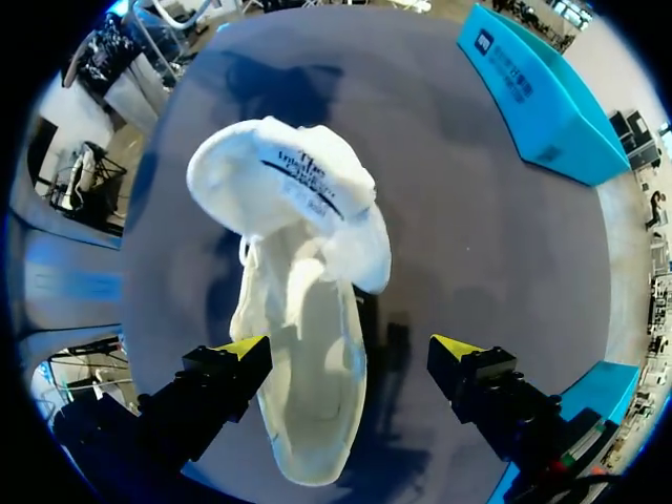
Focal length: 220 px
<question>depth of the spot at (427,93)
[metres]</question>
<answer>Estimated at 0.25 m.</answer>
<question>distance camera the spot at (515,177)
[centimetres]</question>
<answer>The depth is 24 cm.</answer>
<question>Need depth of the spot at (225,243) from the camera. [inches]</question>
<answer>It's about 8 in away.</answer>
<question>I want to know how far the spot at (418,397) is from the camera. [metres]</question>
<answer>That's 0.20 m.</answer>
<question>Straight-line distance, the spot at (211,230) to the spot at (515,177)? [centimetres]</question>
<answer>Just about 41 cm.</answer>
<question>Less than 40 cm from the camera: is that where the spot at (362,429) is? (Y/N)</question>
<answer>Y</answer>
